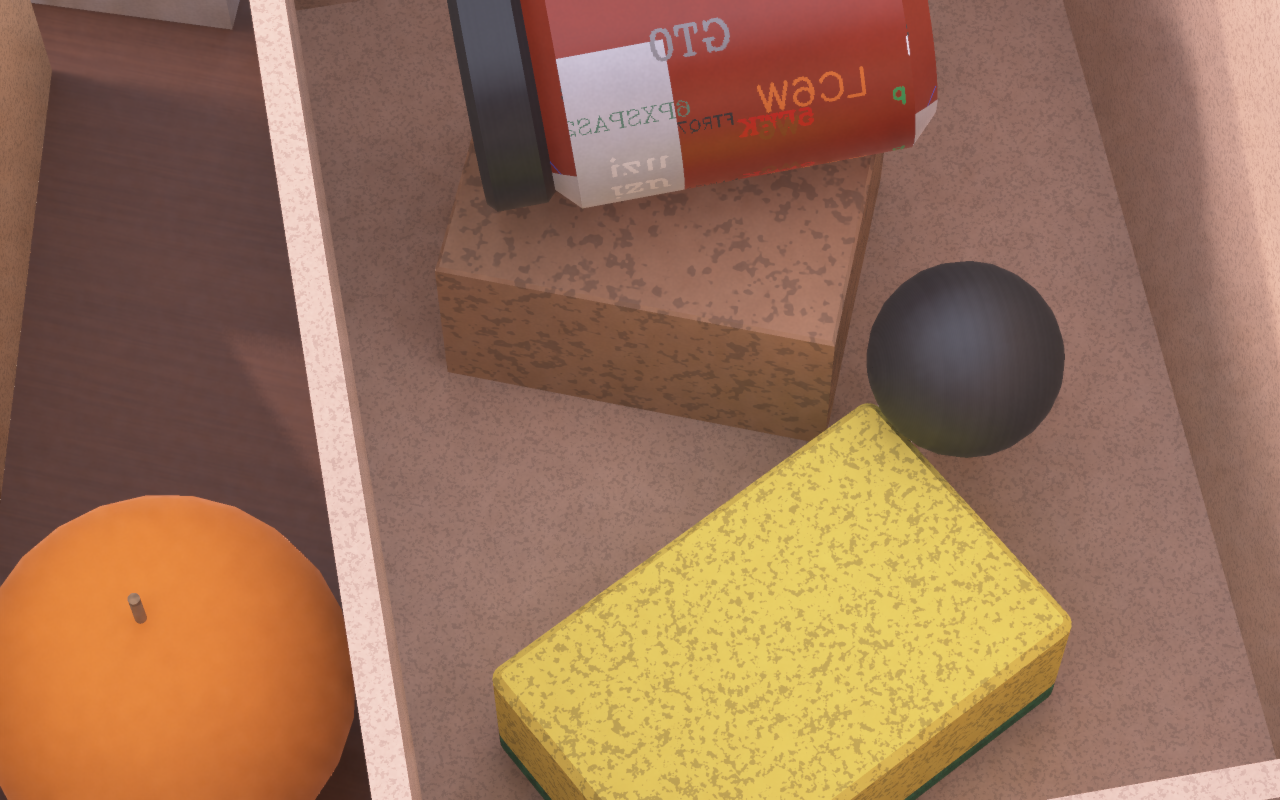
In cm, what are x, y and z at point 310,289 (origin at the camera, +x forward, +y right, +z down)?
(59.6, -5.9, -2.0)

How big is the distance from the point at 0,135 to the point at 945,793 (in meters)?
0.260

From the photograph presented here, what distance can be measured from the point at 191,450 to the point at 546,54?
0.146 metres

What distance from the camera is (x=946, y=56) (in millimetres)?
813

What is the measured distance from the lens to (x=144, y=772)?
2.190 ft

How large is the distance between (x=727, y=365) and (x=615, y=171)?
6.4 cm

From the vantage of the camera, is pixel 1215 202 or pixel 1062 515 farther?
pixel 1062 515

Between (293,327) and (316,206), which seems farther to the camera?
(293,327)

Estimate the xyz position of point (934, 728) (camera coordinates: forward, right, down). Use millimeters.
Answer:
(694, 62, 69)

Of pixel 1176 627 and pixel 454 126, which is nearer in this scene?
pixel 1176 627

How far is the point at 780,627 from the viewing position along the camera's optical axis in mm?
703

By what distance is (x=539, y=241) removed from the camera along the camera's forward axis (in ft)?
2.401

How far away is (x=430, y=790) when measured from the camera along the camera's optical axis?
0.730 metres

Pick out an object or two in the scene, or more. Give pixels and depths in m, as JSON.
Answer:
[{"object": "sponge", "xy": [793, 644], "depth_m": 0.701}]

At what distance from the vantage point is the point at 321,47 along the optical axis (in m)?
0.815

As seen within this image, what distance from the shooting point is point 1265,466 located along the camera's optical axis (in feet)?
2.298

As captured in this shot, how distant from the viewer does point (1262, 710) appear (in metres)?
0.737

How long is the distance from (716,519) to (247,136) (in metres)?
0.171
